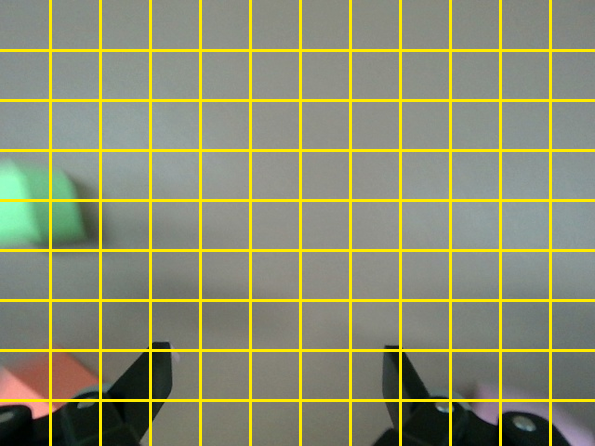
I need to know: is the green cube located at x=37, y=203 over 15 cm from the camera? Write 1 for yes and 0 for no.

1

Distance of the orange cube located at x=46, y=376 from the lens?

32.9 cm

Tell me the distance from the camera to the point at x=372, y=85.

33.8 cm

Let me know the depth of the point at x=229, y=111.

34.7 cm

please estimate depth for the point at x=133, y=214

35.6 cm

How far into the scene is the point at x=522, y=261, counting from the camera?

33.4 cm

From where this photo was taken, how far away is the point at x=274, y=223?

34.8 cm

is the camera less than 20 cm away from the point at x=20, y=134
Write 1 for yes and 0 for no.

0

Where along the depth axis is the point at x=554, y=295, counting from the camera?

33.3 cm

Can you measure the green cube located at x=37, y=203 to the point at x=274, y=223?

20.6 cm

